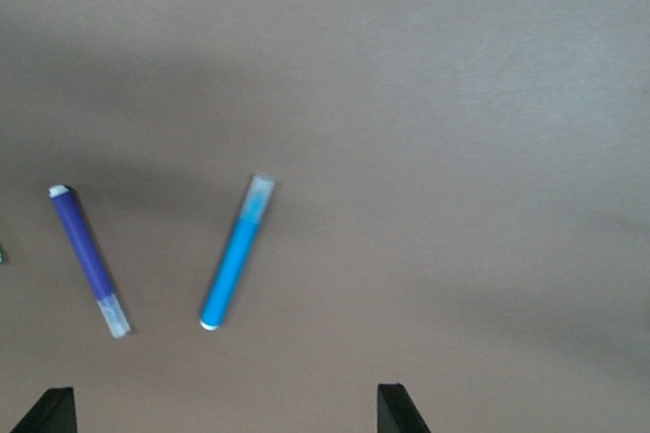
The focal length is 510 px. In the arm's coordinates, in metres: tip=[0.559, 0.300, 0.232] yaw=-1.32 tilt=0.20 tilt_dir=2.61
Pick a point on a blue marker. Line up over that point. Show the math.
Blue marker: at (262, 185)
Spot straight below the gripper: (286, 208)
Error right in the image ~ -0.018 m
Error up in the image ~ 0.018 m
Image right, in the arm's axes = (cos(yaw), sin(yaw)) = (cos(-1.32), sin(-1.32)) = (0.248, -0.969)
Image up, in the arm's axes = (-sin(yaw), cos(yaw)) = (0.969, 0.248)
Move = error right * image right + error up * image up = -0.018 * (0.248, -0.969) + 0.018 * (0.969, 0.248) = (0.013, 0.022) m
Goal = tip + move = (0.559, 0.300) + (0.013, 0.022) = (0.572, 0.322) m
Distance to move = sqrt(0.013**2 + 0.022**2) = 0.026 m
Lined up before the move (within 0.02 m)? 0.026 >= 0.02, so no
